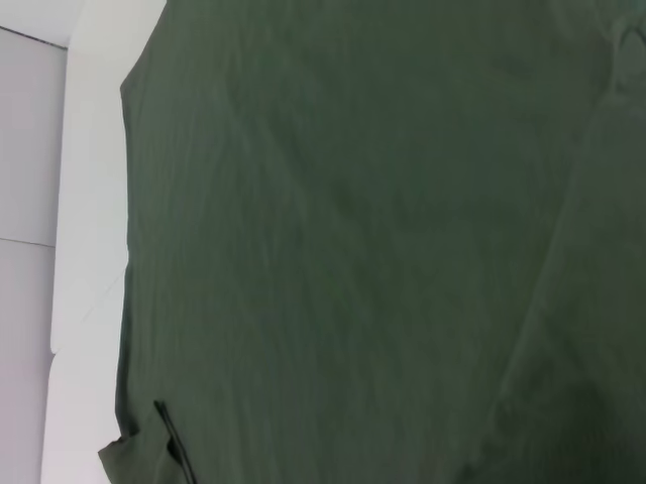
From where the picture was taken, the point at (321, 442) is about 30.0 centimeters away.
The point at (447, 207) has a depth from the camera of 25.4 centimeters.
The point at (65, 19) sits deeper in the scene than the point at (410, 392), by 79.1 centimeters.
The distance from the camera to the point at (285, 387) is 33.5 centimeters.
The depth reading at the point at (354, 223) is 30.6 centimeters.
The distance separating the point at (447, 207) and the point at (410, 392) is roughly 7.9 centimeters.
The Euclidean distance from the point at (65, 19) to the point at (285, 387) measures 94.6 centimeters.
